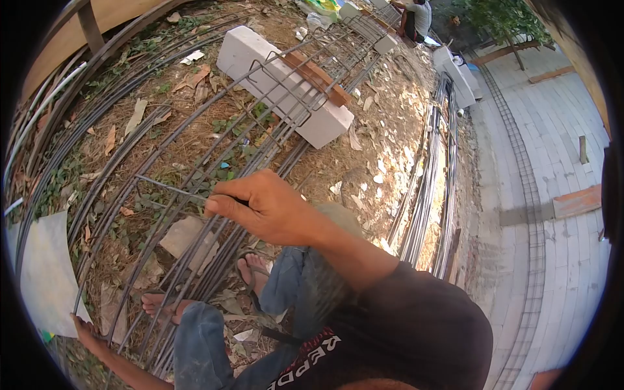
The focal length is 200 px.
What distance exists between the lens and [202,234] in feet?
1.287

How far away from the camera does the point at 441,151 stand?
1.676 meters

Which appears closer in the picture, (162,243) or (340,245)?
(340,245)

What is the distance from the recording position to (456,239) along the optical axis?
1510mm

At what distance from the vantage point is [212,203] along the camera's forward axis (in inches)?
7.70

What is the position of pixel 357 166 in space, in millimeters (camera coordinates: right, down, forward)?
(231, -128, 985)

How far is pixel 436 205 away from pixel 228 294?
1.561m

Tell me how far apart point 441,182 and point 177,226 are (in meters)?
1.899

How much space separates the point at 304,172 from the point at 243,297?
0.535 meters

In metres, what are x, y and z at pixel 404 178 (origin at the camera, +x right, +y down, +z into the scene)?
(0.611, -0.089, 1.210)

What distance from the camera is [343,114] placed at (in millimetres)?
690

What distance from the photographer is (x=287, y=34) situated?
2.910ft

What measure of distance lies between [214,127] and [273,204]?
22.35 inches

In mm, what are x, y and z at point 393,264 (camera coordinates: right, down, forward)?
(149, 132, 324)

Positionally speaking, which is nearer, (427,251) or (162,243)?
(162,243)

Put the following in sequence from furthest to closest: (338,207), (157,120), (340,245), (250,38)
(250,38) → (157,120) → (338,207) → (340,245)

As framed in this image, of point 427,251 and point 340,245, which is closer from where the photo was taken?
point 340,245

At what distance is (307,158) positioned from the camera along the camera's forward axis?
83.2 cm

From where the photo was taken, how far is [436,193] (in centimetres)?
141.5

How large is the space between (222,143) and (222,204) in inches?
20.12

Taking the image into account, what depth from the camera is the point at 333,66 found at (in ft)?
3.380

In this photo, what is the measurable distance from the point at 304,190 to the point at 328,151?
23.5cm

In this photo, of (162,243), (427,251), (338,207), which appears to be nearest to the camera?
(338,207)
